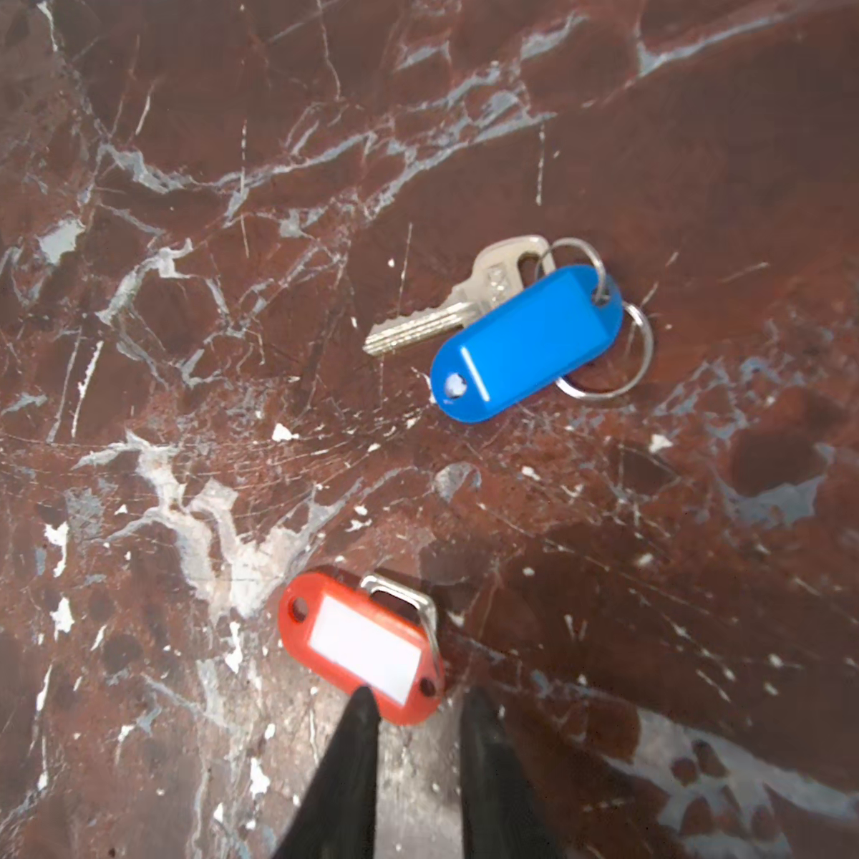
**If the red-tagged key located at (351, 639) were mistakenly moved to exactly where the blue key located at (547, 332) is, would it shift to the left or right?**
right

**If a detector's box slid from the red-tagged key located at (351, 639) onto the blue key located at (547, 332) by mistake, did it slide left or right?**
right

